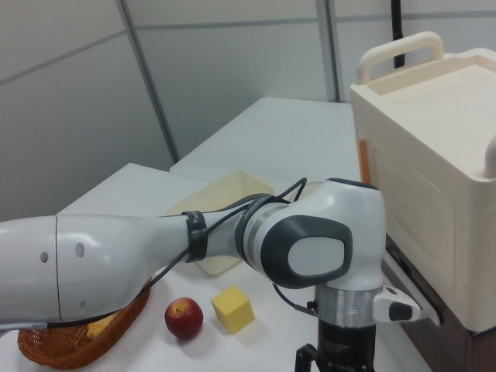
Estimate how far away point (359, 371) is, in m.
0.604
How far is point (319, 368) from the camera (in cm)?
64.4
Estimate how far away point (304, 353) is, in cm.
65.9
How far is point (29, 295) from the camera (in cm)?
43.4
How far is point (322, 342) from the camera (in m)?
0.611
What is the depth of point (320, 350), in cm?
61.5
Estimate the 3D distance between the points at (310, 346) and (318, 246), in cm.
21.9
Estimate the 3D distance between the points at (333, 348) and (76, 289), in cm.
32.9
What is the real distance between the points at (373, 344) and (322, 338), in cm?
6.4
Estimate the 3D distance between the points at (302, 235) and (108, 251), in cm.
20.7
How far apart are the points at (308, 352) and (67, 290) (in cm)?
36.5
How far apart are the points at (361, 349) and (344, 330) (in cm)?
3.0
